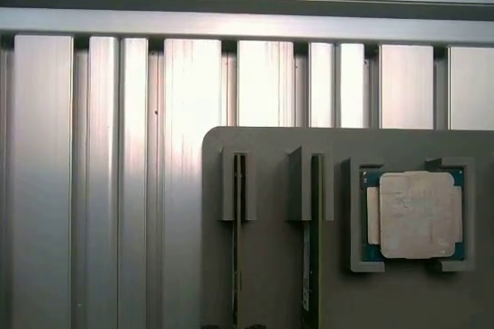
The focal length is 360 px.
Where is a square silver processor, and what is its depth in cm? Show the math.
Position in the image: (419, 206)
Endpoints: (368, 215), (462, 215)
Size in pixels = 462 − 368 = 94 px
True size ≈ 4.8 cm
Distance = focal length × true size / size in pixels = 360 × 4.8 / 94 = 18.4 cm
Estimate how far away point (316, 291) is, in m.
0.162
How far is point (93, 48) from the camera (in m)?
0.190
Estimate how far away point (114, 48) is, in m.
0.191
